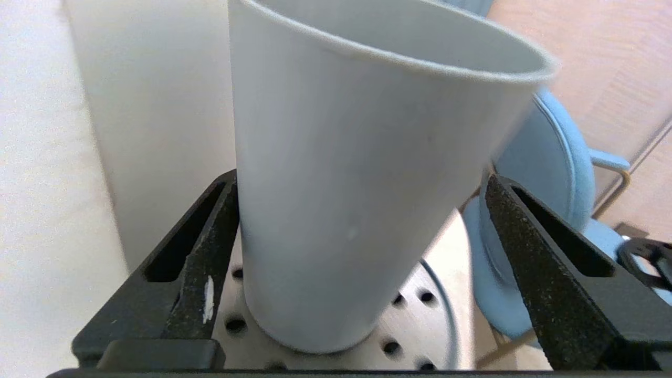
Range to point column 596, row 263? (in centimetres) 8.7 centimetres
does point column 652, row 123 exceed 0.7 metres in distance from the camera Yes
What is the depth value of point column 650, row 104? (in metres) 0.989 metres
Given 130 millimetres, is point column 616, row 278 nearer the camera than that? Yes
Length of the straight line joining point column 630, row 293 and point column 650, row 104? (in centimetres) 128.1 centimetres
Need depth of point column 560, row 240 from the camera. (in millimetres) 97 millimetres
